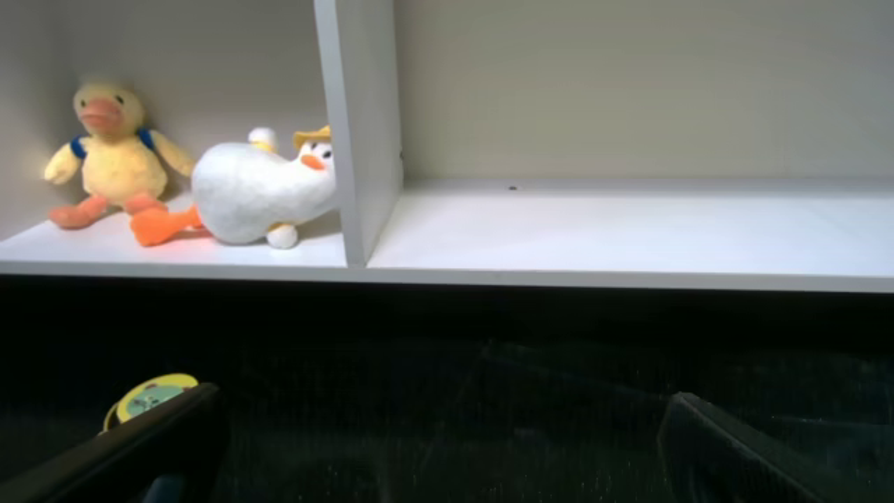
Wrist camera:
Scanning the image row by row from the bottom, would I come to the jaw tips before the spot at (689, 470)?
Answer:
No.
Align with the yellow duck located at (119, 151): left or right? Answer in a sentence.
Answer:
In the photo, the yellow duck located at (119, 151) is found to the left of the gripper.
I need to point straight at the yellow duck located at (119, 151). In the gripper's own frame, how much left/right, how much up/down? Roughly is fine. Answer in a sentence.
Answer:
To center the yellow duck located at (119, 151) on the tool axis, the gripper moves 0.29 m to the left and 0.04 m down.
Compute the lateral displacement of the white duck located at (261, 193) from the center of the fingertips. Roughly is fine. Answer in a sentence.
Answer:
Laterally, the white duck located at (261, 193) lies away from the gripper tips by 0.14 m to the left.
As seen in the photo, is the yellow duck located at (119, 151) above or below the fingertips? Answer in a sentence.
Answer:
The yellow duck located at (119, 151) appears above the fingertips in the photo.
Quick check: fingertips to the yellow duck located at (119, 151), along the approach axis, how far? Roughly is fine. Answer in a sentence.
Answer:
The fingertips would come level with the yellow duck located at (119, 151) after a forward move of 0.32 m.
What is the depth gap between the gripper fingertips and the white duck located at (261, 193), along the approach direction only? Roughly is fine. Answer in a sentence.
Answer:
Looking down the gripper's axis, the fingertips are behind the white duck located at (261, 193) by 0.24 m.
